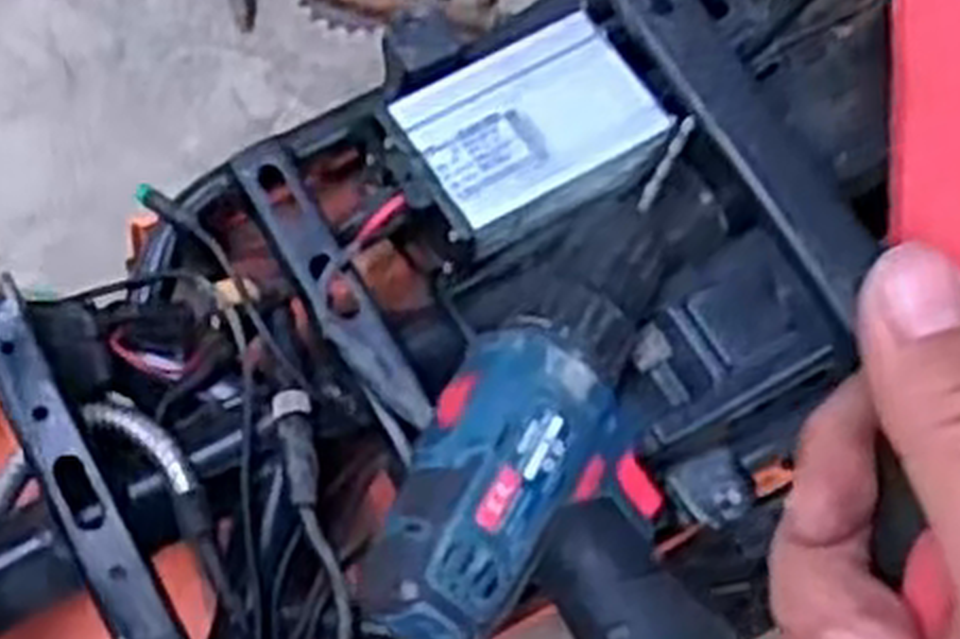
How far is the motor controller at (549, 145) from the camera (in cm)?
57.9
